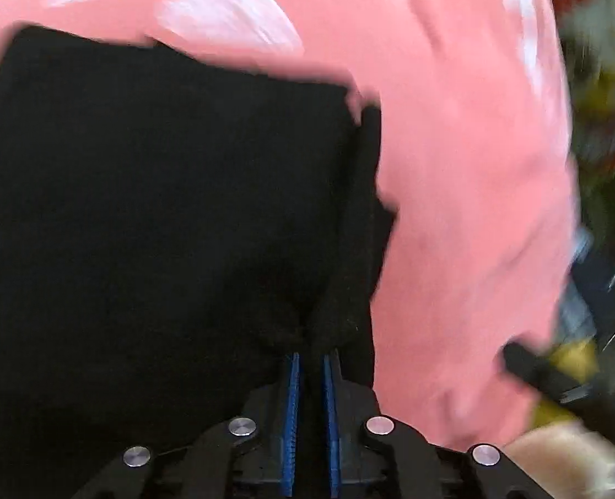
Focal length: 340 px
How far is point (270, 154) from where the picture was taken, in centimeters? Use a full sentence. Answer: The distance from the camera to point (270, 154) is 15.4 centimeters.
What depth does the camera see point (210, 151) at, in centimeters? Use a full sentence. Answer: The camera sees point (210, 151) at a depth of 14.4 centimeters.
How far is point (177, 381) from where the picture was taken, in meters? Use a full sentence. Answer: Looking through the camera, point (177, 381) is about 0.114 meters away.
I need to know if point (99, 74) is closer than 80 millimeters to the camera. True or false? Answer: false
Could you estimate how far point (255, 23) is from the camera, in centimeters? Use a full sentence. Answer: From where the picture was taken, point (255, 23) is about 21.3 centimeters away.
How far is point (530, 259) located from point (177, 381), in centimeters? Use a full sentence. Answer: In the real scene, point (530, 259) and point (177, 381) are separated by 33.2 centimeters, point to point.
